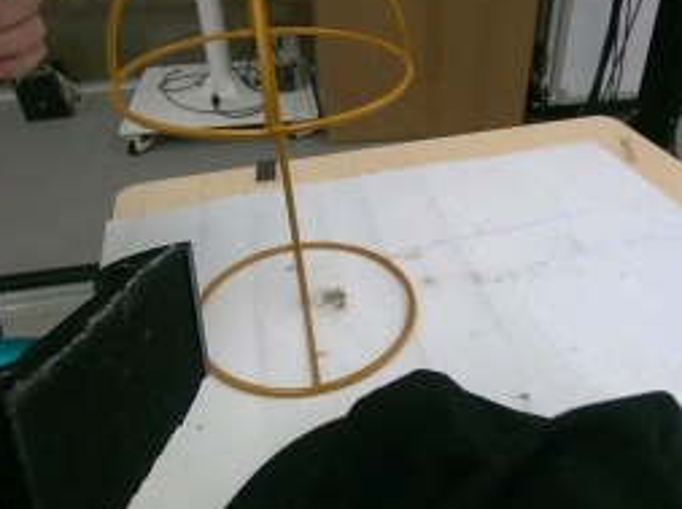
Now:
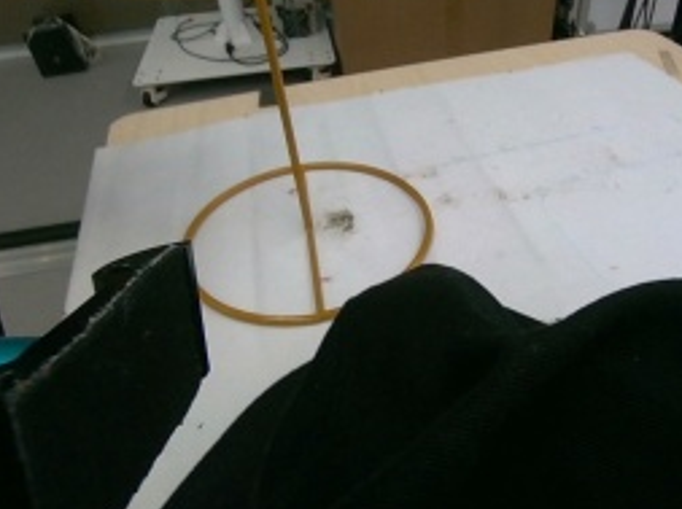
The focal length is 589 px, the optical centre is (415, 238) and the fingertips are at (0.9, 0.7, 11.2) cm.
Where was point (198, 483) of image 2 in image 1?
out of view
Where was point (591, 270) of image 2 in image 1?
[554, 350]
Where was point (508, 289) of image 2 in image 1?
[482, 366]
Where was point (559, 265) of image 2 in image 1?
[526, 344]
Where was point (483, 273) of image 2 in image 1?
[461, 353]
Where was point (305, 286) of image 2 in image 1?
[303, 361]
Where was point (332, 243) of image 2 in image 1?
[327, 320]
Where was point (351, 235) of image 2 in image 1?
[344, 313]
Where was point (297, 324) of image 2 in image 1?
[297, 396]
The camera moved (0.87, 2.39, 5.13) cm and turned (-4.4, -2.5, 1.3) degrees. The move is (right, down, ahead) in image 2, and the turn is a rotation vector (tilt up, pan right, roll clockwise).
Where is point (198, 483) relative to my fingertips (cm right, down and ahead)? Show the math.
In image 1: out of view, so can't triangulate
Depth by eye ≈ 23.8 cm
Right of the camera ≈ -8.9 cm
Down from the camera ≈ 10.0 cm
From the fingertips = (right, down, depth) - fingertips = (-8.9, 10.0, 23.8) - (0.9, 0.7, 11.2) = (-9.8, 9.3, 12.6) cm
Would closing now pinch that exact spot? no
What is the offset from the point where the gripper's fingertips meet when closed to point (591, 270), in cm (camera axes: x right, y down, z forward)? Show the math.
In image 1: (554, 350)
Lens distortion: small
Without the rotation = (554, 350) rotated by (4.4, 2.5, -1.3) degrees = (582, 301)
Parallax in y = 301 - 270 = 31 px
Pixels from centre = 301 - 238 = 63 px
Depth = (focal length · move down - pixels from centre · move ahead) / parallax = (589 · 2.39 - 63 · 5.13) / 31 = (1407.71 - 323.19) / 31 = 1084.52 / 31 = 35.0 cm
Right of the camera = (x - centre x) · depth / focal length = (591 - 415) · 35.0 / 589 = 10.5 cm
Down from the camera = (y - centre y) · depth / focal length = (270 - 238) · 35.0 / 589 = 1.9 cm
From the fingertips = (right, down, depth) - fingertips = (10.5, 1.9, 35.0) - (0.9, 0.7, 11.2) = (9.6, 1.2, 23.8) cm
Would closing now pinch that exact spot? no
